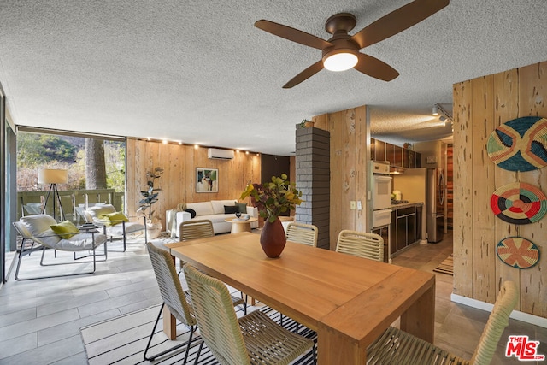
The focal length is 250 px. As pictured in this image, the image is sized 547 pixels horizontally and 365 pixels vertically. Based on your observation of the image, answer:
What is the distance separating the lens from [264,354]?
1.26 meters

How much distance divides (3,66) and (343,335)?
11.4ft

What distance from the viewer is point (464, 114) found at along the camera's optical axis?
272 centimetres

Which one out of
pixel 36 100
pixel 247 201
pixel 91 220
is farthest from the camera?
pixel 247 201

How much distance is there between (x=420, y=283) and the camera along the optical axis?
4.44ft

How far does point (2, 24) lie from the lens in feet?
5.63

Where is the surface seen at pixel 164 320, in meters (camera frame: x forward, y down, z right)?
(2.18, 1.20, -0.94)

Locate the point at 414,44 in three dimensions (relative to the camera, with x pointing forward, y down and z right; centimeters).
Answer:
(199, -109, 111)

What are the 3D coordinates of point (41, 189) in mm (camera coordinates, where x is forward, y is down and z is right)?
(5227, 142, -4815)

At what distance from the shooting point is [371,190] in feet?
11.7

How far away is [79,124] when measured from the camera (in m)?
4.62

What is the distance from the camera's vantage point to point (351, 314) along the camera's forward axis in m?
1.05

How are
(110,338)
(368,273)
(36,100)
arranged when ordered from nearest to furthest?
(368,273) → (110,338) → (36,100)

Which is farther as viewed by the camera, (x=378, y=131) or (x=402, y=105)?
(x=378, y=131)

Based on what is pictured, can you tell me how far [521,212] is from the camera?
2.35m

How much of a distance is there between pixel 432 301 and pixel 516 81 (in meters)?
2.37

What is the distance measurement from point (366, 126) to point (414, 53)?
1403mm

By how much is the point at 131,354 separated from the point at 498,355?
2774 millimetres

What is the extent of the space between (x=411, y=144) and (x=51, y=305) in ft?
24.2

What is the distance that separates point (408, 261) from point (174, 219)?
16.3ft

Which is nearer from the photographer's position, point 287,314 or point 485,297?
point 287,314

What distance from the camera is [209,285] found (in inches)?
40.9

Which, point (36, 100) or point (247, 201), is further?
point (247, 201)
